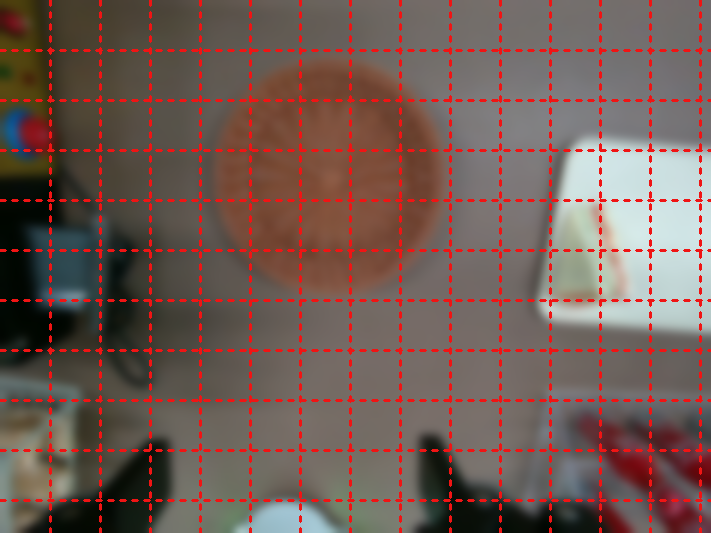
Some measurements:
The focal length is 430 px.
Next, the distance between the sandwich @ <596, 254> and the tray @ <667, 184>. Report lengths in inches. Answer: 6.4
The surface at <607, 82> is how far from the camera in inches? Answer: 22.5
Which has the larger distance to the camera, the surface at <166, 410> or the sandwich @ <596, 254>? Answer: surface at <166, 410>
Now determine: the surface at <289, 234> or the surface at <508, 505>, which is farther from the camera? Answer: surface at <289, 234>
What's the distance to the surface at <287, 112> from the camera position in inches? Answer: 22.1
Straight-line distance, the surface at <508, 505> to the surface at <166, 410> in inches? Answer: 27.1
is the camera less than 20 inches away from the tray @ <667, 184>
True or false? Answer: false
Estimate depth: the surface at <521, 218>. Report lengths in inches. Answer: 24.2
